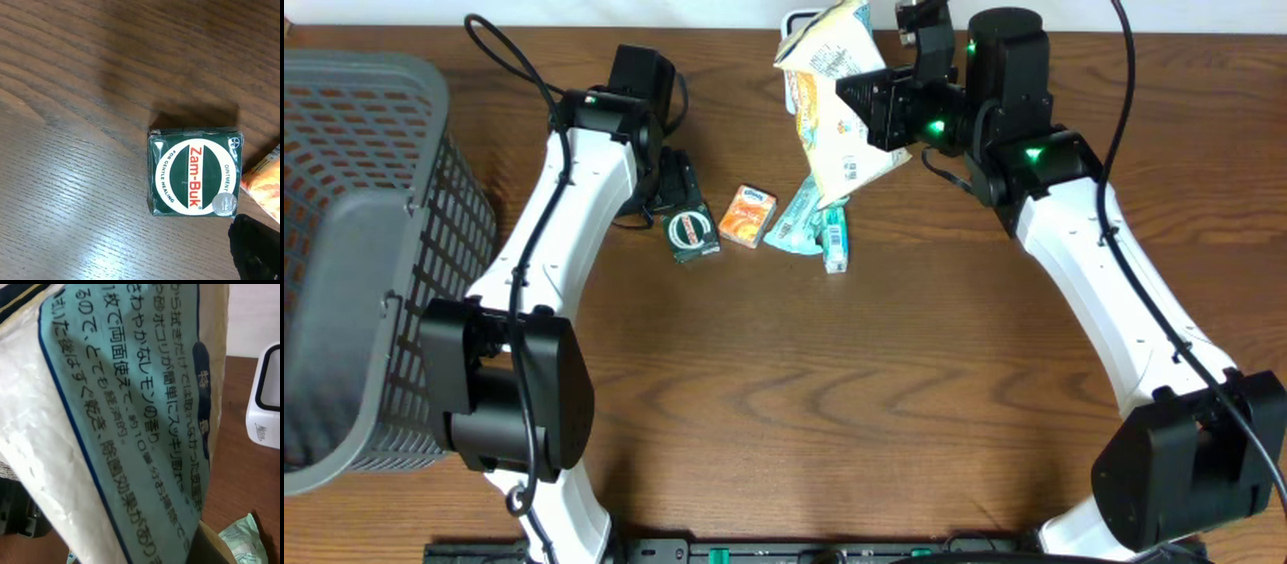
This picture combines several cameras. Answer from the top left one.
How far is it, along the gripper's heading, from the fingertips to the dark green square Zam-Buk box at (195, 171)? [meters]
0.076 m ahead.

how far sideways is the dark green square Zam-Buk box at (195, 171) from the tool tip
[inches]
Best guess: 2.5 in to the right.

